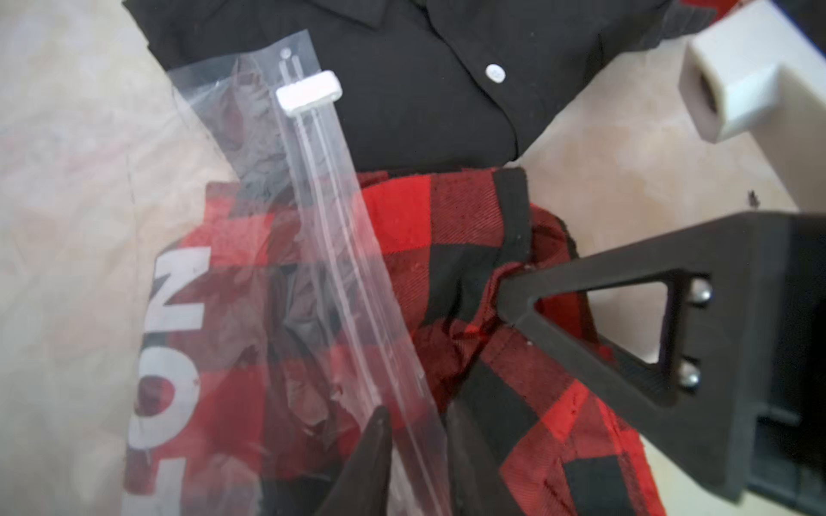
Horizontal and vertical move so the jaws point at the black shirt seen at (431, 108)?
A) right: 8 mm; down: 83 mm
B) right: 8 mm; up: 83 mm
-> B
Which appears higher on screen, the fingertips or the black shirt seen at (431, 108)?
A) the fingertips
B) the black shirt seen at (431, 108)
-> B
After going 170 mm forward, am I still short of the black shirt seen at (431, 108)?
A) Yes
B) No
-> B
